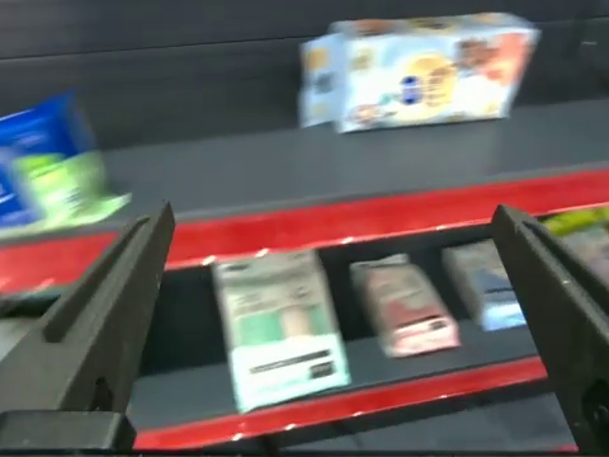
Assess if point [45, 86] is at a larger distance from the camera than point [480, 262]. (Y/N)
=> N
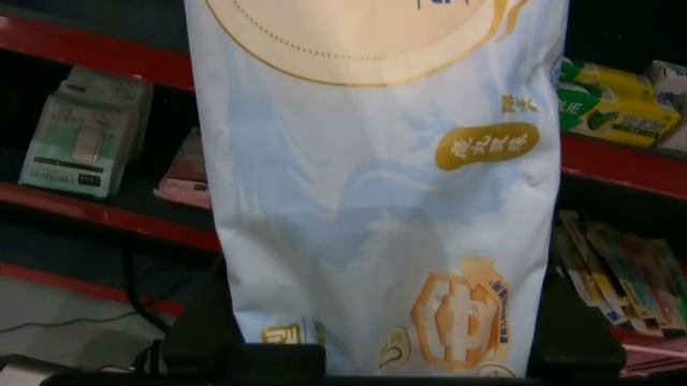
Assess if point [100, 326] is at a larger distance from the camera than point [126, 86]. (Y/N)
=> Y
